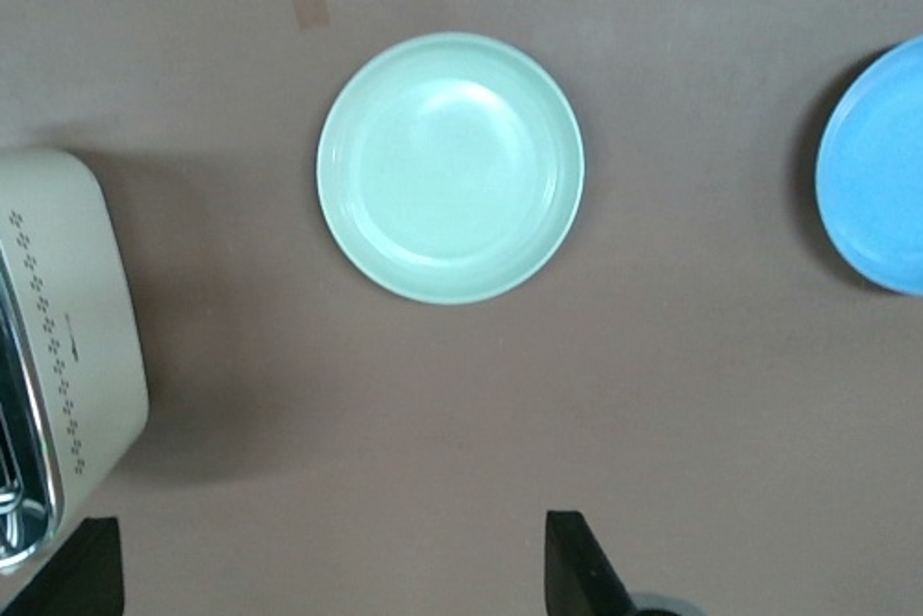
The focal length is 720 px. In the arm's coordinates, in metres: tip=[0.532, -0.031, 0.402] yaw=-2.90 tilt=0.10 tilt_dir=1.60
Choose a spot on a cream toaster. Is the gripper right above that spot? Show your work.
Cream toaster: at (63, 309)
Going straight down, the gripper lands at: (381, 242)
Offset right in the picture: about -0.198 m
Offset up in the picture: about -0.019 m
Picture right, in the arm's axes = (cos(yaw), sin(yaw)) = (cos(-2.90), sin(-2.90)) = (-0.971, -0.239)
Picture up, in the arm's axes = (-sin(yaw), cos(yaw)) = (0.239, -0.971)
Move = offset right * picture right + offset up * picture up = -0.198 * (-0.971, -0.239) + (-0.019) * (0.239, -0.971) = (0.188, 0.066) m
Target = tip + move = (0.532, -0.031) + (0.188, 0.066) = (0.720, 0.035) m
Length of the move = sqrt(0.188^2 + 0.066^2) = 0.199 m
Lined up (within 0.02 m)? 0.199 >= 0.02, so no
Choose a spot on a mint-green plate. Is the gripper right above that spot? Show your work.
Mint-green plate: at (452, 169)
Going straight down, the gripper lands at: (381, 242)
Offset right in the picture: about 0.056 m
Offset up in the picture: about 0.055 m
Picture right, in the arm's axes = (cos(yaw), sin(yaw)) = (cos(-2.90), sin(-2.90)) = (-0.971, -0.239)
Picture up, in the arm's axes = (-sin(yaw), cos(yaw)) = (0.239, -0.971)
Move = offset right * picture right + offset up * picture up = 0.056 * (-0.971, -0.239) + 0.055 * (0.239, -0.971) = (-0.041, -0.067) m
Target = tip + move = (0.532, -0.031) + (-0.041, -0.067) = (0.491, -0.098) m
Length of the move = sqrt((-0.041)^2 + (-0.067)^2) = 0.079 m
Lined up (within 0.02 m)? 0.079 >= 0.02, so no
